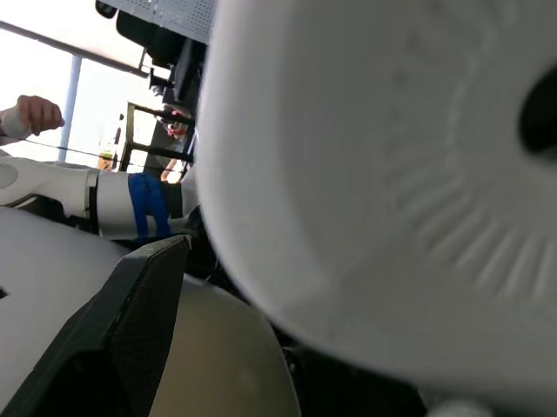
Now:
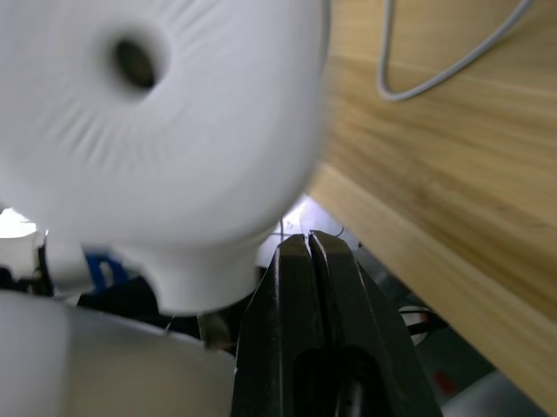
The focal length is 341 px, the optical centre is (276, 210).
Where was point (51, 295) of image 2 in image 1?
[98, 235]
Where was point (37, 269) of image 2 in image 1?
[87, 209]
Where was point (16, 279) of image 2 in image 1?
[67, 214]
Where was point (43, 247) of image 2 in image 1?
[95, 188]
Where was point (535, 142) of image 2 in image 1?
out of view
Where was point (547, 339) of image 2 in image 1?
out of view
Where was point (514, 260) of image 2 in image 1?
out of view
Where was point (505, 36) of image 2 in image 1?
out of view
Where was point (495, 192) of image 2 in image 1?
out of view
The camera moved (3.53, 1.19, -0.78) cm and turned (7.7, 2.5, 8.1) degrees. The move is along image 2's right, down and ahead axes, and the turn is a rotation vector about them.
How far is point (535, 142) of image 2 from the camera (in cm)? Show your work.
In image 1: out of view, so can't triangulate
Estimated depth ≈ 24.9 cm
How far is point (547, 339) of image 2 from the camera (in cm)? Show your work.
In image 1: out of view, so can't triangulate
Estimated depth ≈ 23.3 cm
